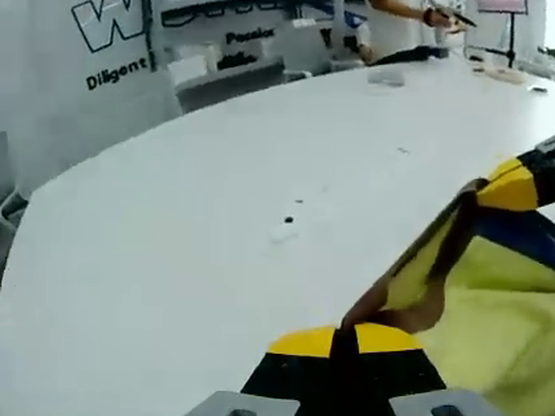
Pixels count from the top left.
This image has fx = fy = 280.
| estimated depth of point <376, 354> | 8 cm |
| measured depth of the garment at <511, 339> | 13 cm |
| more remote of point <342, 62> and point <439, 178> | point <342, 62> |
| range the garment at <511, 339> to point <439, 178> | 24 cm |
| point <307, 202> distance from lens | 33 cm |
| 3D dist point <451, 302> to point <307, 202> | 20 cm |
